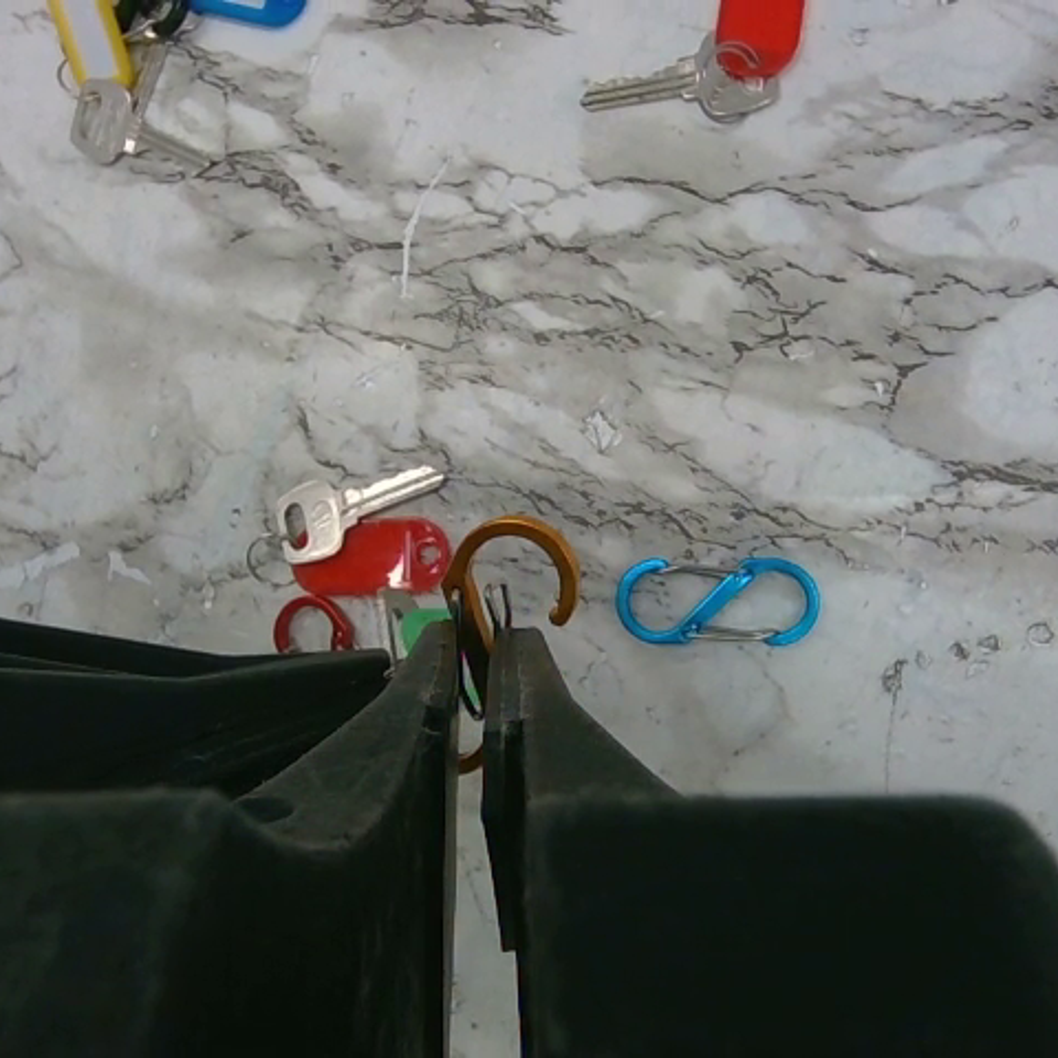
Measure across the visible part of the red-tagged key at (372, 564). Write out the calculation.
Real size ≈ 2.2 cm
Edges: (372, 519), (372, 594)
Size in pixels = 594 - 519 = 75 px
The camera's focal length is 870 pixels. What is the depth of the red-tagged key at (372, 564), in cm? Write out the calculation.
Distance from the camera = focal length * real size / size in pixels = 870 * 2.2 / 75 = 25.5 cm
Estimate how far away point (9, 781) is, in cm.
10.0
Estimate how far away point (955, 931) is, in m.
0.03
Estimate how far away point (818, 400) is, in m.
0.23
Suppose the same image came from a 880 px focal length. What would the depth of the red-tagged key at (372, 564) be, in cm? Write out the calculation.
Distance from the camera = focal length * real size / size in pixels = 880 * 2.2 / 75 = 25.8 cm
